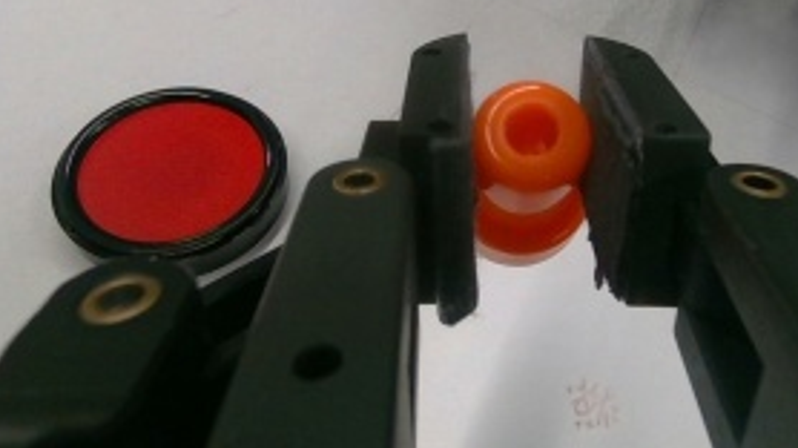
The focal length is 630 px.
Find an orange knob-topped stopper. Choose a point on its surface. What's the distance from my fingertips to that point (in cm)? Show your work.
Where the fingertips would meet: at (509, 122), depth ≈ 10.8 cm
Orange knob-topped stopper: at (529, 122), depth ≈ 10.4 cm
Forward = object depth - fingertip depth = 10.4 - 10.8 = -0.4 cm
Right of the fingertips ≈ 0.3 cm
Down from the fingertips ≈ 0.0 cm
Distance = √(forward² + right² + down²) = √((-0.4)² + 0.3² + 0.0²) = 0.5 cm
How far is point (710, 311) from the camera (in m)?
0.08
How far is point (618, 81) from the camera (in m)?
0.10
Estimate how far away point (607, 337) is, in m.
0.20
